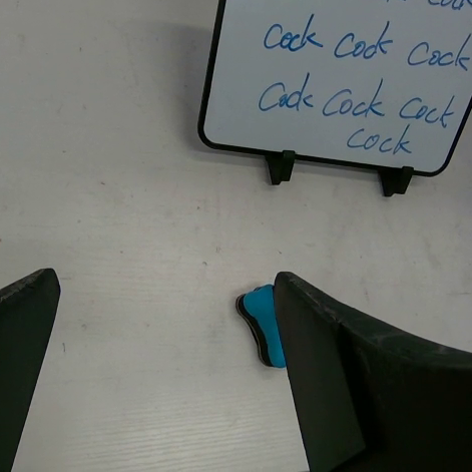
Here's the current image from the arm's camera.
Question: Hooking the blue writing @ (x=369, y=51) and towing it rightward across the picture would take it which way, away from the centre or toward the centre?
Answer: Away from the centre.

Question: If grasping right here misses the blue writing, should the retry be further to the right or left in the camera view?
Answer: Right.

